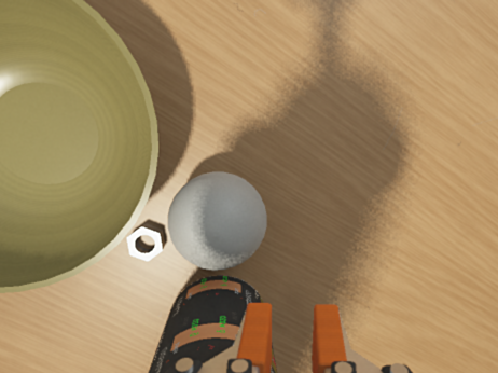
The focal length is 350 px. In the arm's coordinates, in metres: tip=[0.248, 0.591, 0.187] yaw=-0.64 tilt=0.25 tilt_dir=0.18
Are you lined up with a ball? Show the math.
Ball: at (217, 220)
Going straight down, the gripper lands at: (264, 238)
Gap right in the image ~ -0.029 m
Gap up in the image ~ 0.027 m
Image right, in the arm's axes = (cos(yaw), sin(yaw)) = (cos(-0.64), sin(-0.64)) = (0.802, -0.597)
Image up, in the arm's axes = (-sin(yaw), cos(yaw)) = (0.597, 0.802)
Move = gap right * image right + gap up * image up = -0.029 * (0.802, -0.597) + 0.027 * (0.597, 0.802) = (-0.007, 0.039) m
New position = tip + move = (0.248, 0.591) + (-0.007, 0.039) = (0.241, 0.630) m
Length of the move = sqrt((-0.007)**2 + 0.039**2) = 0.040 m
Lined up (within 0.02 m)? 0.040 >= 0.02, so no
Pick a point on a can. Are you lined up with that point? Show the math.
Can: at (204, 323)
Going straight down, the gripper lands at: (264, 238)
Gap right in the image ~ -0.036 m
Gap up in the image ~ -0.024 m
Image right, in the arm's axes = (cos(yaw), sin(yaw)) = (cos(-0.64), sin(-0.64)) = (0.802, -0.597)
Image up, in the arm's axes = (-sin(yaw), cos(yaw)) = (0.597, 0.802)
Move = gap right * image right + gap up * image up = -0.036 * (0.802, -0.597) + (-0.024) * (0.597, 0.802) = (-0.043, 0.002) m
New position = tip + move = (0.248, 0.591) + (-0.043, 0.002) = (0.205, 0.593) m
Length of the move = sqrt((-0.043)**2 + 0.002**2) = 0.043 m
Lined up (within 0.02 m)? 0.043 >= 0.02, so no
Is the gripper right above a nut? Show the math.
Nut: at (141, 250)
Going straight down, the gripper lands at: (264, 238)
Gap right in the image ~ -0.079 m
Gap up in the image ~ -0.004 m
Image right, in the arm's axes = (cos(yaw), sin(yaw)) = (cos(-0.64), sin(-0.64)) = (0.802, -0.597)
Image up, in the arm's axes = (-sin(yaw), cos(yaw)) = (0.597, 0.802)
Move = gap right * image right + gap up * image up = -0.079 * (0.802, -0.597) + (-0.004) * (0.597, 0.802) = (-0.066, 0.044) m
New position = tip + move = (0.248, 0.591) + (-0.066, 0.044) = (0.182, 0.635) m
Length of the move = sqrt((-0.066)**2 + 0.044**2) = 0.079 m
Lined up (within 0.02 m)? 0.079 >= 0.02, so no
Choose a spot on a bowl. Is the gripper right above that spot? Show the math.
Bowl: at (40, 142)
Going straight down, the gripper lands at: (264, 238)
Gap right in the image ~ -0.132 m
Gap up in the image ~ 0.064 m
Image right, in the arm's axes = (cos(yaw), sin(yaw)) = (cos(-0.64), sin(-0.64)) = (0.802, -0.597)
Image up, in the arm's axes = (-sin(yaw), cos(yaw)) = (0.597, 0.802)
Move = gap right * image right + gap up * image up = -0.132 * (0.802, -0.597) + 0.064 * (0.597, 0.802) = (-0.068, 0.130) m
New position = tip + move = (0.248, 0.591) + (-0.068, 0.130) = (0.180, 0.721) m
Length of the move = sqrt((-0.068)**2 + 0.130**2) = 0.147 m
Lined up (within 0.02 m)? 0.147 >= 0.02, so no
